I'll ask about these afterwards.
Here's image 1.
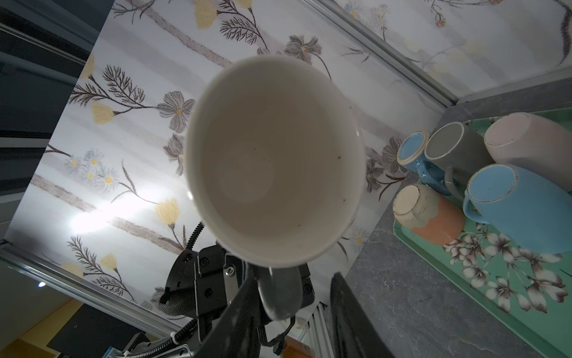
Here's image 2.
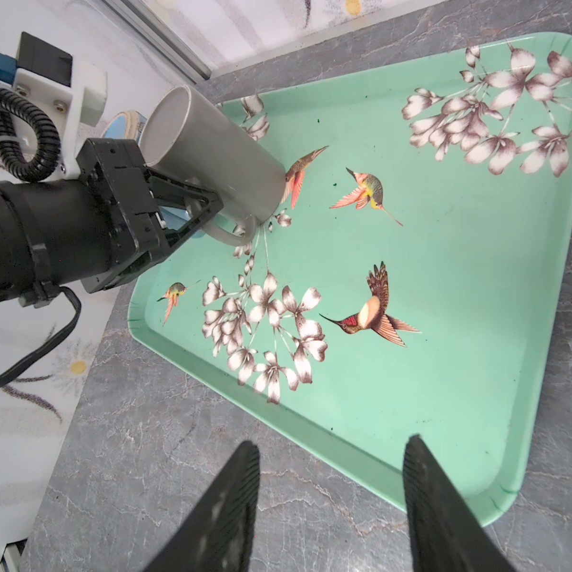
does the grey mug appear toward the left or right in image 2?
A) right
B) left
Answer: B) left
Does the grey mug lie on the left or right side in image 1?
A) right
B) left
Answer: A) right
